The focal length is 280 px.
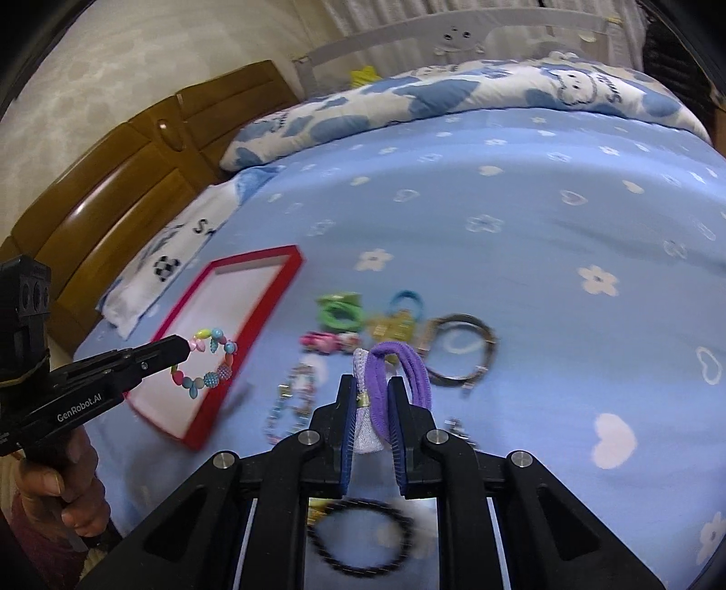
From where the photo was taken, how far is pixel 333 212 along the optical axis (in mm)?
447

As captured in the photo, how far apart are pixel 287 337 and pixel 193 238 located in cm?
55.4

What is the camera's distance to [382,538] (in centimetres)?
12.9

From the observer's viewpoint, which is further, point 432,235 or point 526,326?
point 432,235

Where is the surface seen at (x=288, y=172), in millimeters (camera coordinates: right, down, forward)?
(-241, -417, 746)

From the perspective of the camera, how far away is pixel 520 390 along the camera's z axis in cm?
16.7

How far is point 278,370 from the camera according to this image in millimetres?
255

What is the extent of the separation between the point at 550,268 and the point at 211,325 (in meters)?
0.423

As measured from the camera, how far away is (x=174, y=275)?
0.572 metres

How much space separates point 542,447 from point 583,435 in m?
0.031

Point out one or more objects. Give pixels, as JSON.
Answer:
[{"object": "black bead bracelet", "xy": [358, 540]}, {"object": "purple hair tie", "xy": [408, 363]}, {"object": "colourful bead bracelet", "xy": [207, 363]}, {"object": "wooden headboard", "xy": [113, 191]}]

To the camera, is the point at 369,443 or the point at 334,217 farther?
the point at 334,217

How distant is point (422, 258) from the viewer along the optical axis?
0.293 meters

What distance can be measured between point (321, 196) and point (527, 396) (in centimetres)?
49.3

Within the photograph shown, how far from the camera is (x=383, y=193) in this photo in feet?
1.412

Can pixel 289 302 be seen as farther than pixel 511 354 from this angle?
Yes

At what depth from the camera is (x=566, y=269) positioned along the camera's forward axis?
8.49 inches

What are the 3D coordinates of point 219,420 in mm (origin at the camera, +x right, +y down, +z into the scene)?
(-147, 108, 232)
